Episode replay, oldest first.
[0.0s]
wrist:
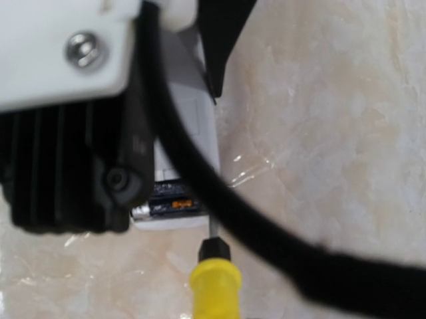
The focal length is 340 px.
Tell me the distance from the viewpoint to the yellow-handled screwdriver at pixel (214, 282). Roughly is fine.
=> The distance between the lens and the yellow-handled screwdriver at pixel (214, 282) is 11 cm.
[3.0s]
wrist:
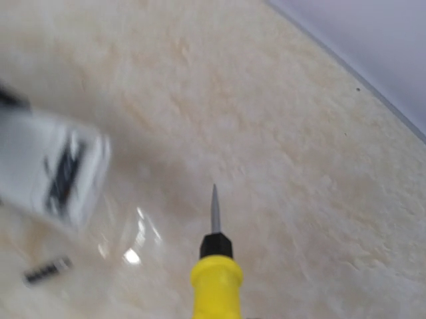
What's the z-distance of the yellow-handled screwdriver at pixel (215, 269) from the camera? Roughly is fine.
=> In camera coordinates, the yellow-handled screwdriver at pixel (215, 269) has a depth of 11 cm.
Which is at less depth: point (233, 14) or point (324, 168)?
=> Looking at point (233, 14) and point (324, 168), the camera sits closer to point (324, 168).
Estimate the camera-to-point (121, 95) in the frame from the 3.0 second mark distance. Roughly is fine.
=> The z-distance from the camera to point (121, 95) in the frame from the 3.0 second mark is 40 cm.
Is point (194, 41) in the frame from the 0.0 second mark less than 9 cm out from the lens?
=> nope
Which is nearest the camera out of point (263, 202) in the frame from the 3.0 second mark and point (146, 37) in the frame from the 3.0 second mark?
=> Measured from the camera, the closer of point (263, 202) in the frame from the 3.0 second mark and point (146, 37) in the frame from the 3.0 second mark is point (263, 202) in the frame from the 3.0 second mark.
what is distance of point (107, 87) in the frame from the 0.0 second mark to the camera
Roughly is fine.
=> Seen from the camera, point (107, 87) in the frame from the 0.0 second mark lies at a depth of 5 cm.
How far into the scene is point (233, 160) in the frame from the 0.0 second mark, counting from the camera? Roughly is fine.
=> Point (233, 160) in the frame from the 0.0 second mark has a depth from the camera of 21 cm.
